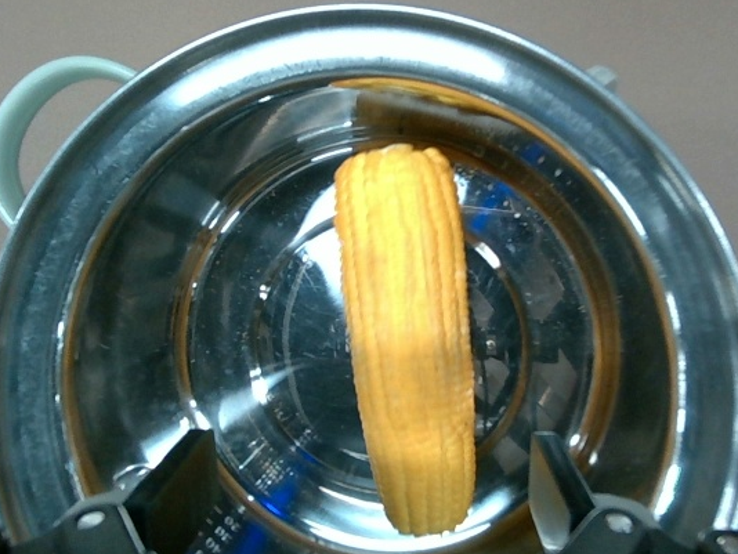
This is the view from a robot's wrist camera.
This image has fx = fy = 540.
Input: What's the span of the corn along its longest direction?
A) 6.7 cm
B) 14.7 cm
Output: B) 14.7 cm
Input: Checking: how far is the corn from my camera right now?
A) 18.2 cm
B) 28.9 cm
Output: A) 18.2 cm
Input: How wide must the gripper open to fit around the corn?
A) 7.4 cm
B) 21.5 cm
C) 4.3 cm
D) 12.6 cm
Output: C) 4.3 cm
Input: If you measured straight from the pot at pixel (687, 332) to the corn at pixel (407, 332) with a ruler, what would you get?
A) 2.6 cm
B) 8.8 cm
C) 4.8 cm
D) 16.1 cm
Output: B) 8.8 cm
